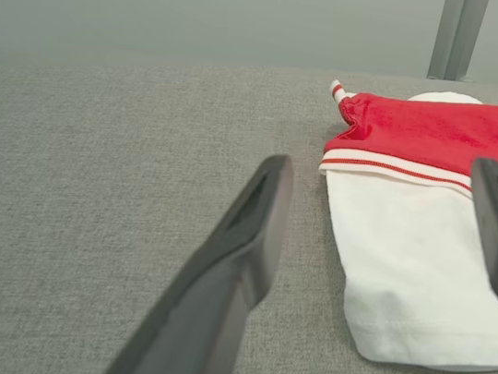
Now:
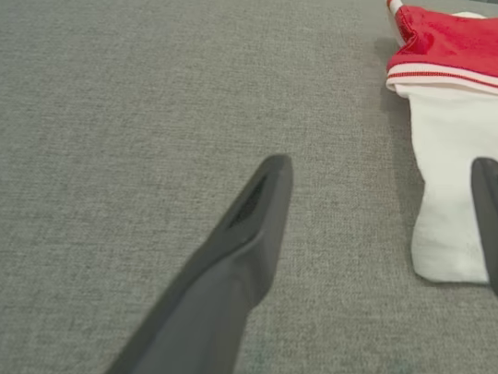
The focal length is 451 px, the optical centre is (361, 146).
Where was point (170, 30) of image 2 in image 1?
[141, 125]
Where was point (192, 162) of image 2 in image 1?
[158, 254]
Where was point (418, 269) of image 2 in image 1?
[356, 346]
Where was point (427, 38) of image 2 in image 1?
[366, 126]
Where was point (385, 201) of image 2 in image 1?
[332, 282]
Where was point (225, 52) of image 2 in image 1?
[192, 144]
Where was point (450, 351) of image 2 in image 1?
out of view
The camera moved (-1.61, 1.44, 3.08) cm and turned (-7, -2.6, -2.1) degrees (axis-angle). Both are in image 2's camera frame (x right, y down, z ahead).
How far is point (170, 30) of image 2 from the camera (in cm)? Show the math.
Same point in image 1: (141, 125)
Lens distortion: small
Corrected for the turn = (141, 125) rotated by (7, 2.6, 2.1) degrees = (165, 63)
Parallax in y = 63 - 30 = 33 px
Pixels from centre = 63 - 146 = -83 px
Depth = (focal length · move down - pixels from centre · move ahead) / parallax = (451 · 1.44 - (-83) · 3.08) / 33 = (649.44 - (-255.64)) / 33 = 905.08 / 33 = 27.4 cm
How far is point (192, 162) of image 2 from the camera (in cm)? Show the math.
Same point in image 1: (158, 254)
Lens distortion: small
Corrected for the turn = (158, 254) rotated by (7, 2.6, 2.1) degrees = (183, 189)
Parallax in y = 189 - 162 = 27 px
Pixels from centre = 189 - 146 = 43 px
Depth = (focal length · move down - pixels from centre · move ahead) / parallax = (451 · 1.44 - 43 · 3.08) / 27 = (649.44 - 132.44) / 27 = 517 / 27 = 19.1 cm
